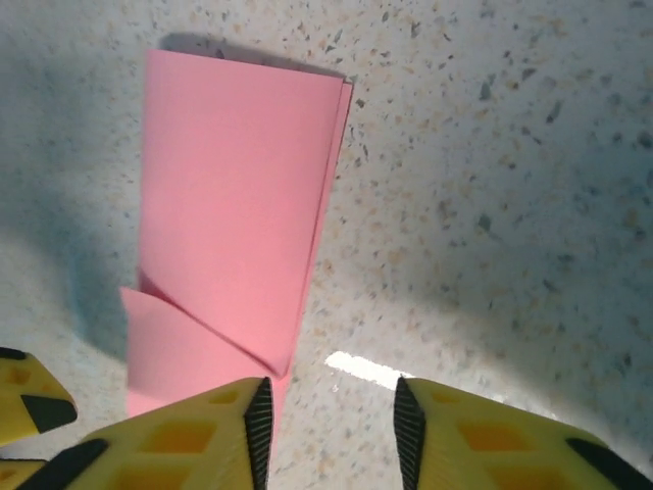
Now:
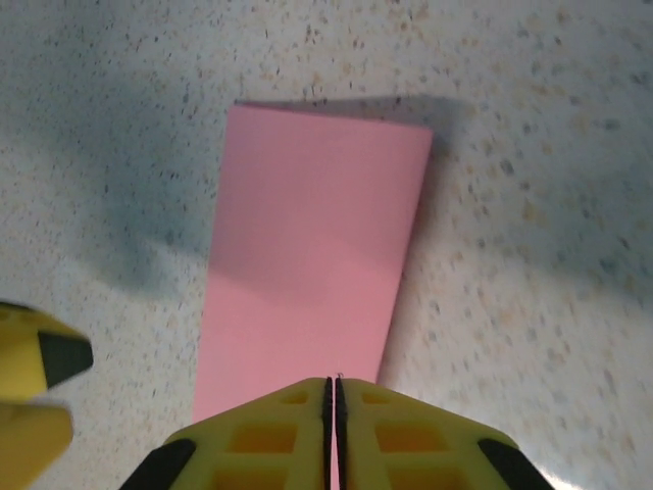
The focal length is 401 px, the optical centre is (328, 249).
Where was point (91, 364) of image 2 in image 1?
moved
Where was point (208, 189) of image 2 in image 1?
[71, 146]
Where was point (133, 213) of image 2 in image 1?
[36, 186]
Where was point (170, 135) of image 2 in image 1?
[44, 109]
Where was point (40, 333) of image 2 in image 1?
moved
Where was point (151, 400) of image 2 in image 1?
[71, 347]
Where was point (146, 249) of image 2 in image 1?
[48, 214]
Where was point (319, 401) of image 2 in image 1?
on the gripper
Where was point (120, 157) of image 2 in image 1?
[22, 141]
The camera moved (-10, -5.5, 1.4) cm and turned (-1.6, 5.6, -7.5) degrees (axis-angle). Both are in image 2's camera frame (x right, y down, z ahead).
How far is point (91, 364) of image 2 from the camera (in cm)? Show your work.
Same point in image 1: it moved, so can't triangulate
Estimated depth ~ 18.6 cm
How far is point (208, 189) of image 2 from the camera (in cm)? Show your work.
Same point in image 1: (71, 146)
Lens distortion: small
With the camera's turn undone = (71, 146) rotated by (1.6, -5.6, 7.5) degrees = (27, 88)
Disparity in x = 27 - 208 = -181 px
Pixels from centre = 27 - 328 = -301 px
Depth = (focal length * move right - pixels from centre * move ahead) / disparity = (401 * (-10) - (-301) * 1.4) / (-181) = (-4010 - (-421.4)) / (-181) = -3588.6 / (-181) = 19.8 cm
